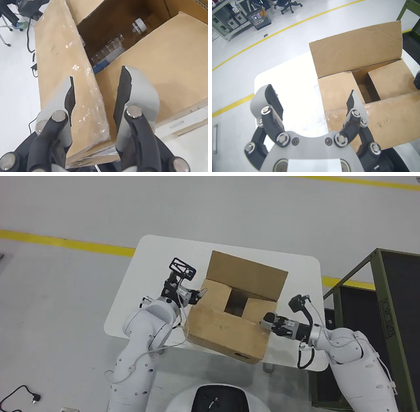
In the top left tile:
**Question:** Which is at less depth: pixel <18, 76> or pixel <27, 142>? Answer in a sentence.
**Answer:** Pixel <18, 76> and pixel <27, 142> differ in depth, and the closer of them is pixel <27, 142>.

**Question:** Need depth of pixel <148, 108> from the camera. Measure in centimetres. Tell me briefly.
**Answer:** Judging by eye, pixel <148, 108> is 9 cm from the camera.

**Question:** Which sits further from the lens, pixel <53, 155> or pixel <18, 103>? Answer in a sentence.
**Answer:** In this photo, of pixel <18, 103> and pixel <53, 155>, the more distant one is pixel <18, 103>.

**Question:** Measure pixel <66, 38> to pixel <148, 108>, straight line. Measure in centimetres. Tell me briefly.
**Answer:** Pixel <66, 38> and pixel <148, 108> are 16 cm apart.

